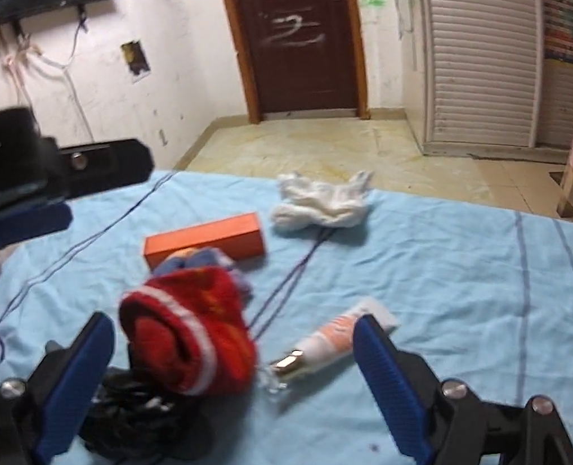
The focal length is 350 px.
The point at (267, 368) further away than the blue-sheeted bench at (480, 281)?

no

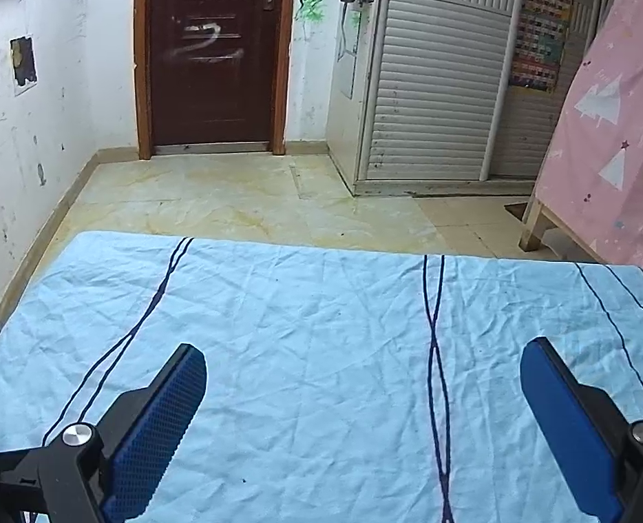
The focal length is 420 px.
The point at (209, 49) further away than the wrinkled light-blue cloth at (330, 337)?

yes

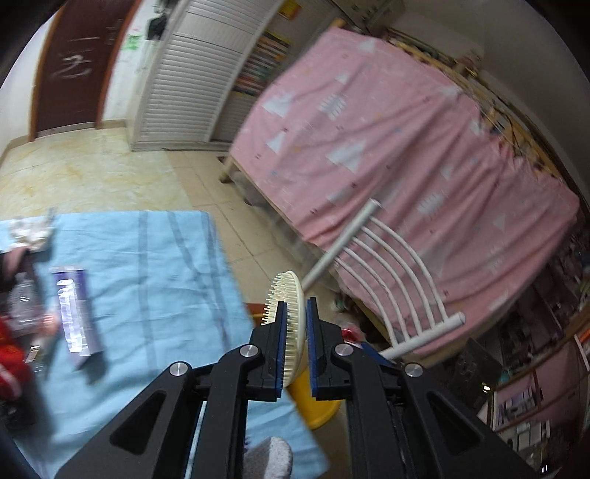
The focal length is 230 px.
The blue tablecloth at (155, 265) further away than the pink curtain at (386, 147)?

no

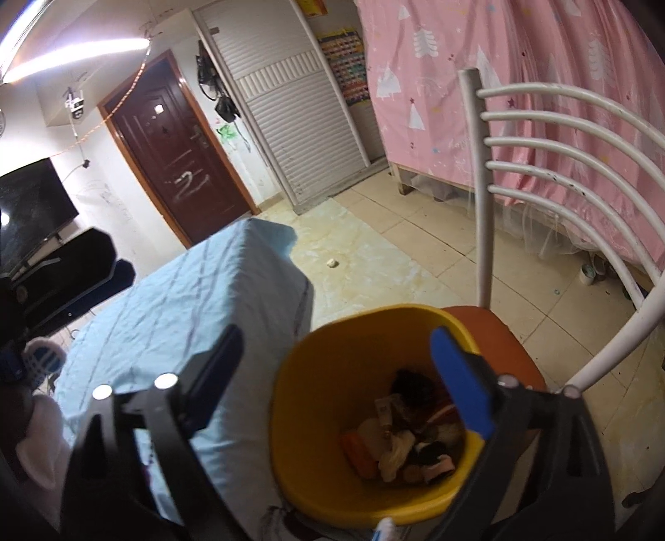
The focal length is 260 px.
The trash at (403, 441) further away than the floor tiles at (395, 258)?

no

